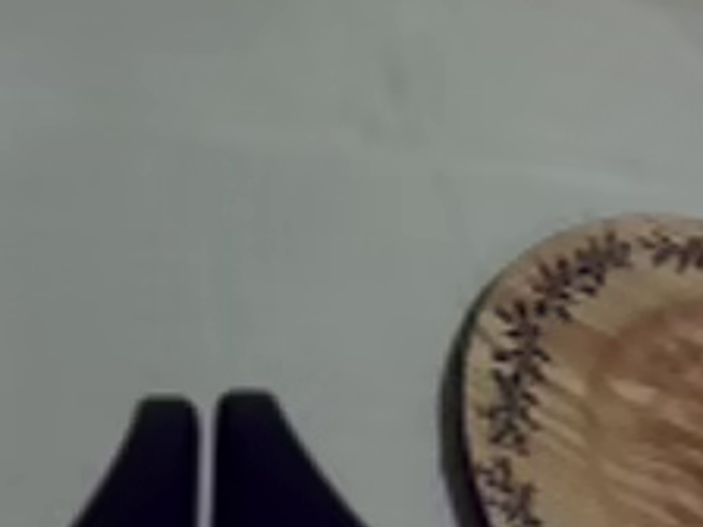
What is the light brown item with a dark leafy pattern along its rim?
A round wooden board or plate.
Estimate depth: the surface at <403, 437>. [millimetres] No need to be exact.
402 millimeters
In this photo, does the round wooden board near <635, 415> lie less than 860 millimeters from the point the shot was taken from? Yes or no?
Yes
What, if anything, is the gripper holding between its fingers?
Nothing.
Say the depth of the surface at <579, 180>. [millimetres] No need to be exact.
562 millimeters
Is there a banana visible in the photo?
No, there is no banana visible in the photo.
